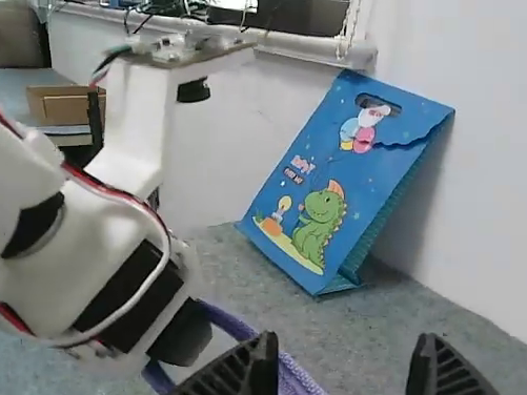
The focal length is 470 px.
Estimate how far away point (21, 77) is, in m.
1.702
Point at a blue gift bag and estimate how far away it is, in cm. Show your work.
Position in the image: (316, 217)
Edge pixels: (288, 273), (390, 85)
Size in pixels = √((390 - 288)² + (273 - 85)²) = 214 px
Physical size ≈ 25.8 cm
Depth = focal length × physical size / size in pixels = 470 × 25.8 / 214 = 56.7 cm
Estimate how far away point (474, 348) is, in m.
0.491
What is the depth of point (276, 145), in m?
0.795
